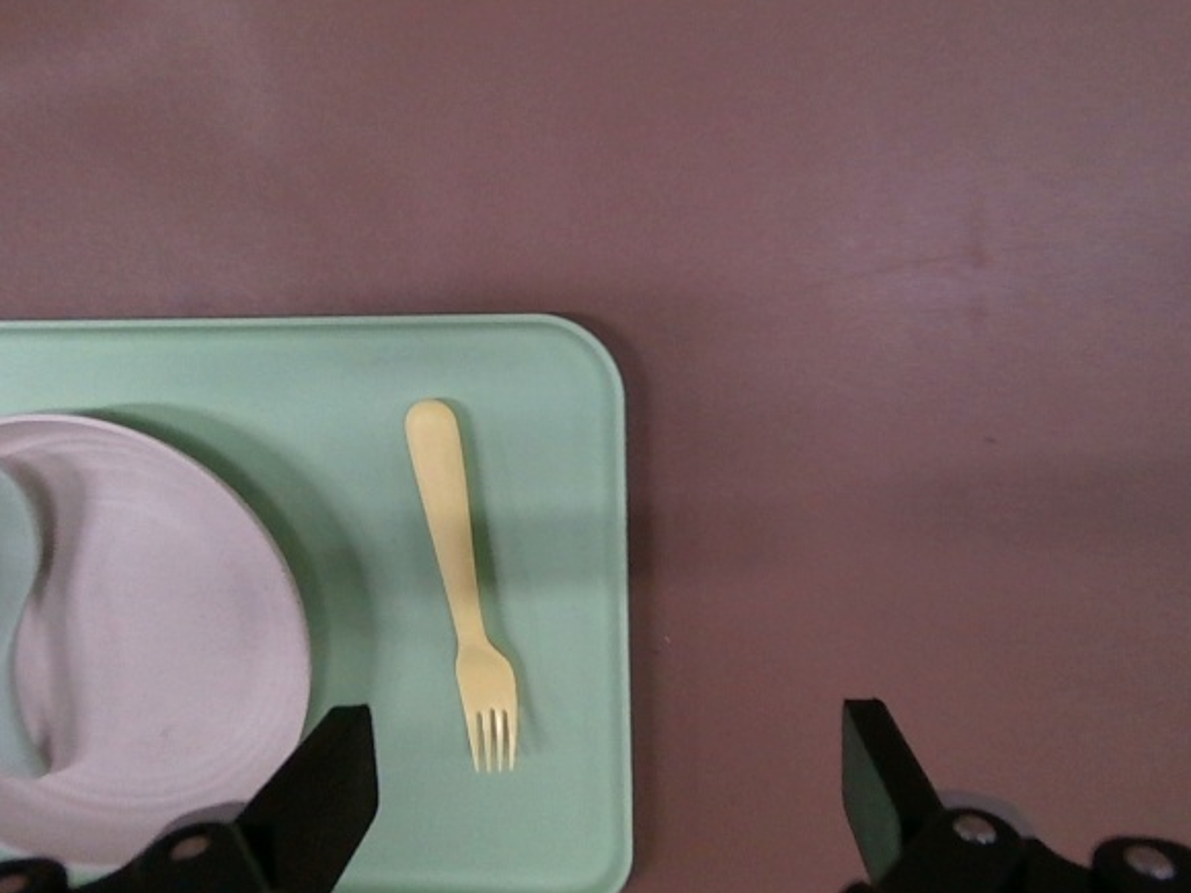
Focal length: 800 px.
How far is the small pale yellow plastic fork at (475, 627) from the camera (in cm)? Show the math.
Actual size ≈ 16.4 cm
Edge pixels: (429, 401), (504, 767)
Size in pixels = √((504 − 429)² + (767 − 401)²) = 374 px
Depth = focal length × actual size ÷ size in pixels = 800 × 16.4 ÷ 374 = 35.1 cm
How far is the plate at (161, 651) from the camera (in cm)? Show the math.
Actual size ≈ 12.9 cm
Edge pixels: (17, 640), (306, 640)
Size in pixels = 306 − 17 = 289 px
Depth = focal length × actual size ÷ size in pixels = 800 × 12.9 ÷ 289 = 35.7 cm
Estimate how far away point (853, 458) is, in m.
0.32
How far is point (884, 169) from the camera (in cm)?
30.4
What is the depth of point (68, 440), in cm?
32.5
